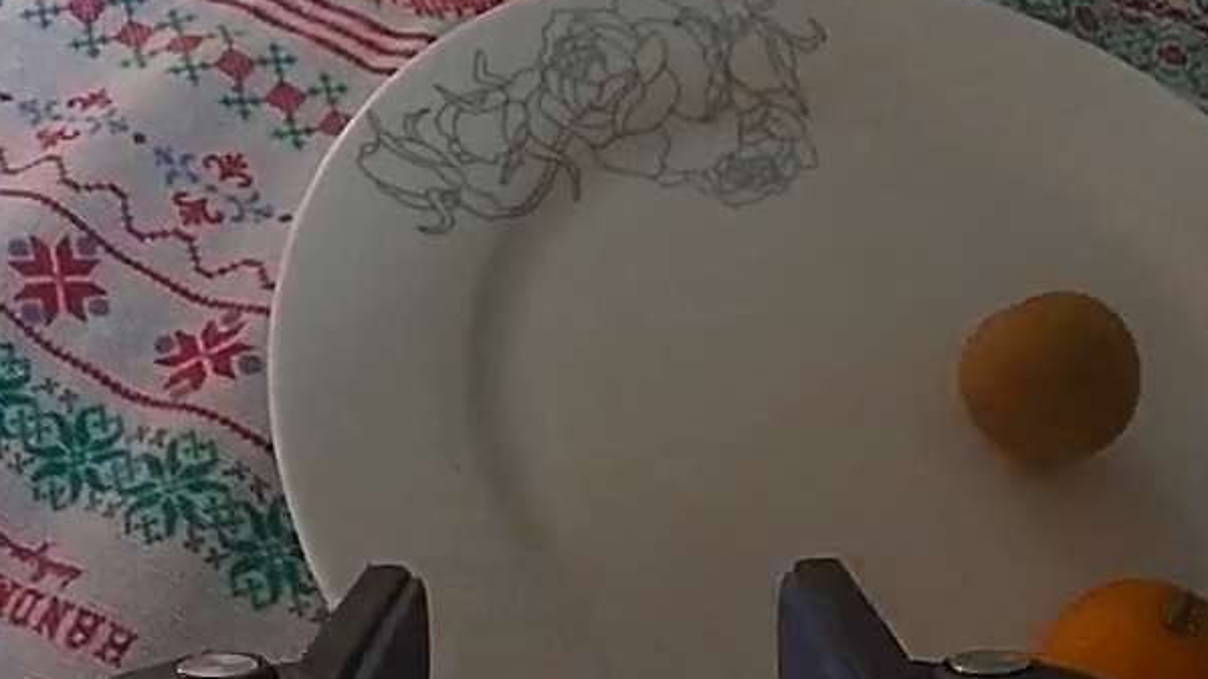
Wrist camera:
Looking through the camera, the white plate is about 9.7 inches away.
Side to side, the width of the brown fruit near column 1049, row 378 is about 1.1 inches.
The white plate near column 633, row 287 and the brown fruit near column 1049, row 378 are 2.7 inches apart.
